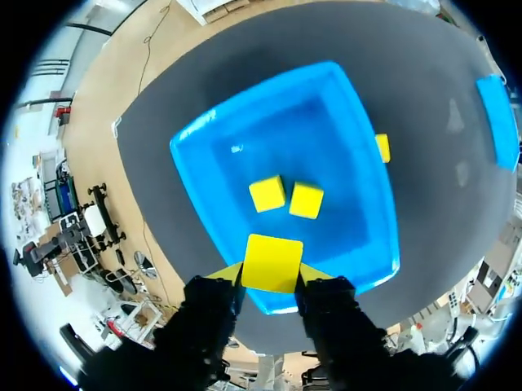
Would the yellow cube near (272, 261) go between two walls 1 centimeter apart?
no

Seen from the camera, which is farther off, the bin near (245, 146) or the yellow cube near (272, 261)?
The more distant is the bin.

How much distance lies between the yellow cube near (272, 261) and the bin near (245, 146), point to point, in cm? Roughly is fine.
It's about 15 centimeters.

